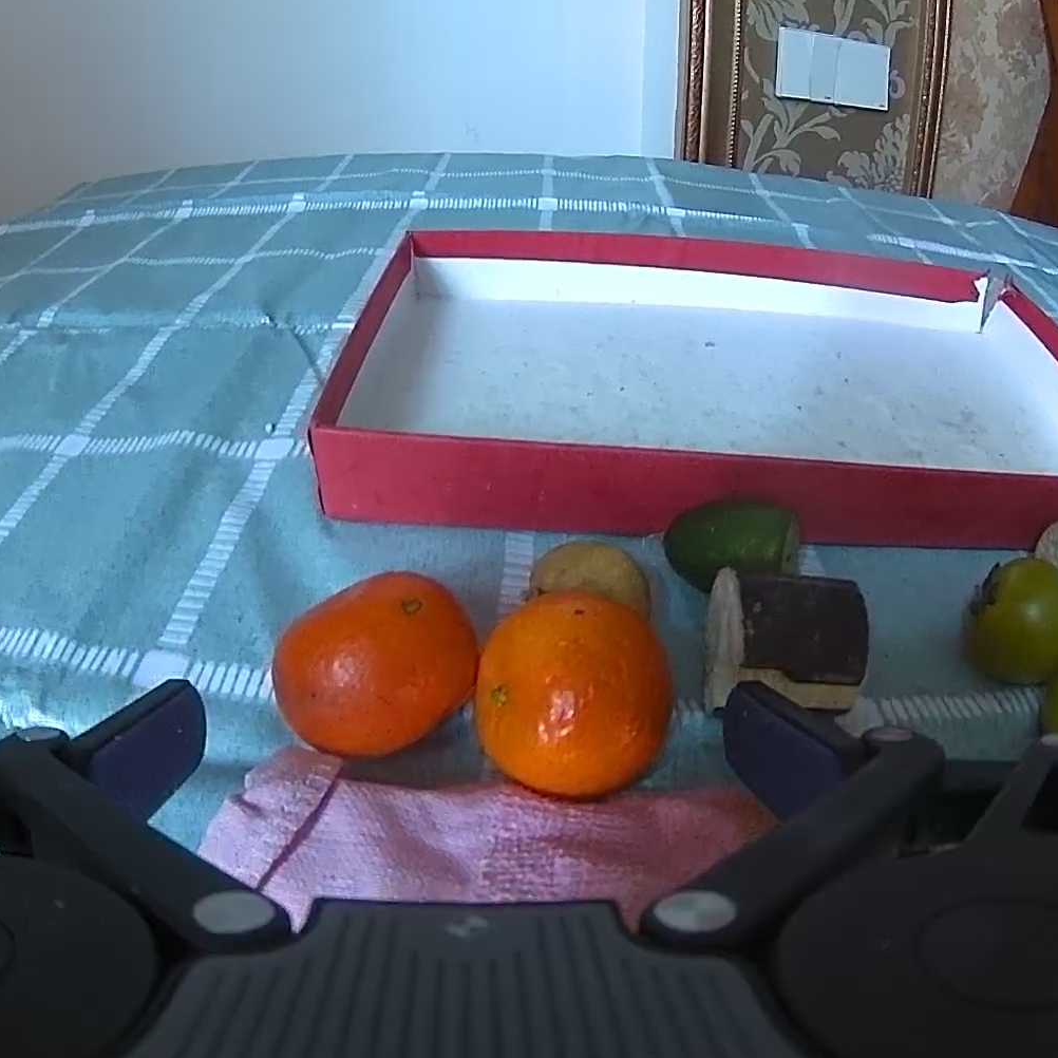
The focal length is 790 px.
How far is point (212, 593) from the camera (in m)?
0.218
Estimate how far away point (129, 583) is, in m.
0.220
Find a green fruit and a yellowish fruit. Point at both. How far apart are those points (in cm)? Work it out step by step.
Green fruit: at (1023, 616), depth ≈ 16.7 cm
Yellowish fruit: at (594, 567), depth ≈ 19.2 cm
Offset in the image plane ≈ 11.5 cm
Depth offset = 19.2 − 16.7 = 2.5 cm
Distance = √(offset in the image plane² + depth offset²) = √(11.5² + 2.5²) = 11.8 cm
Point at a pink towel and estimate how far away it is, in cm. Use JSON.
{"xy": [307, 834], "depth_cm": 14.1}
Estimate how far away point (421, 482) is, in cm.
22.7
